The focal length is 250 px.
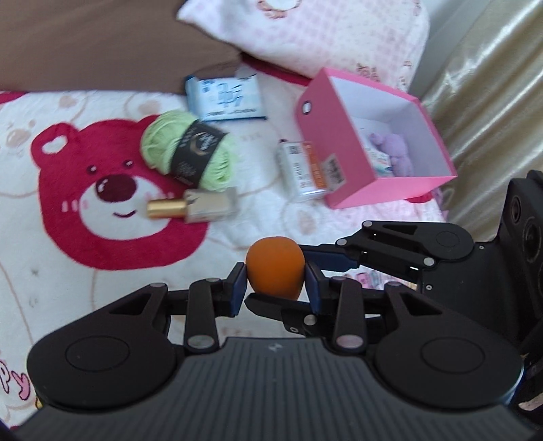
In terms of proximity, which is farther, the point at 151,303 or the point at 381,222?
the point at 381,222

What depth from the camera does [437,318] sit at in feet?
0.198

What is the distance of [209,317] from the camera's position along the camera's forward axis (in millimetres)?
72

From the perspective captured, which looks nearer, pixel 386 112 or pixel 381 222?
pixel 381 222

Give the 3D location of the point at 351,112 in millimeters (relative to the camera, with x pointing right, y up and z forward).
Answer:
(163, 206, 491)

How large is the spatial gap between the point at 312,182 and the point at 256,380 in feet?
1.069

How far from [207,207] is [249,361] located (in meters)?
0.250

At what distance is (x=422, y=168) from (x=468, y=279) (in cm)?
46.1

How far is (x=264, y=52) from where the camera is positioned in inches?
14.39

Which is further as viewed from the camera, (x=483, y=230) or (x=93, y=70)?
(x=483, y=230)

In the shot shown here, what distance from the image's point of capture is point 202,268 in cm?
28.0

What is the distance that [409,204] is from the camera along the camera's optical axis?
0.484 m

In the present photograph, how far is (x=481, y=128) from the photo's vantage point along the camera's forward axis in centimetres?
60.2

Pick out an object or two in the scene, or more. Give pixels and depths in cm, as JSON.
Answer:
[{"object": "yarn ball", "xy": [188, 151], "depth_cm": 26.3}, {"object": "orange makeup sponge", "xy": [275, 268], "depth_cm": 14.3}, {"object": "bear-print bedspread", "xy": [85, 271], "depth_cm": 21.6}, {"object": "pink box", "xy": [343, 142], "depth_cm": 33.5}]

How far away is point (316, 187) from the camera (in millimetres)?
356

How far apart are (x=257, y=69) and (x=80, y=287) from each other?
0.460 m

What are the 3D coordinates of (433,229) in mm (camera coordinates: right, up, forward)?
(114, -14, 155)

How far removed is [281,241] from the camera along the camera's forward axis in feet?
0.506
